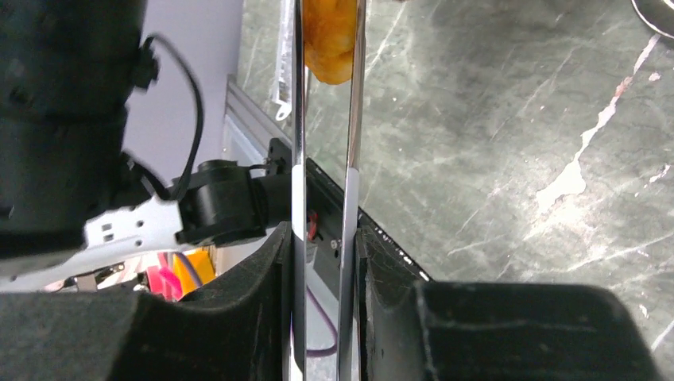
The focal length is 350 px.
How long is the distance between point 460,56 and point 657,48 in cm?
11.0

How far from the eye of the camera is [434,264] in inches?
11.57

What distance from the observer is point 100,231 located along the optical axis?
1.007ft

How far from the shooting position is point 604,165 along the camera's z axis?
7.37 inches

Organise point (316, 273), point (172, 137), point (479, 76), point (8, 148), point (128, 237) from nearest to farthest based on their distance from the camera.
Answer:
point (8, 148), point (479, 76), point (128, 237), point (316, 273), point (172, 137)

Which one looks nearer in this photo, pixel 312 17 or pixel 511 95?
pixel 312 17

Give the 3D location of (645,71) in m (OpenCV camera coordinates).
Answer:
(0.149, -0.058, 0.168)

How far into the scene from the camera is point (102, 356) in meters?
0.031

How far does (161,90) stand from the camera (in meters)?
0.551

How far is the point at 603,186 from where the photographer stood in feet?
0.620

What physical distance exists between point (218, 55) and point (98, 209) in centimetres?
48.8

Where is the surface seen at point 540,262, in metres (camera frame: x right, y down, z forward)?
(0.128, 0.048, 0.222)

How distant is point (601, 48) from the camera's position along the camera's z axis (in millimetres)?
181

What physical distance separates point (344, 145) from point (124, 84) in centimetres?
25.1

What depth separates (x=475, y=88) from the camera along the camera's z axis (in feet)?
0.791

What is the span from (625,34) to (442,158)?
0.427 ft

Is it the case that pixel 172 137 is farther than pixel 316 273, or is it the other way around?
pixel 172 137
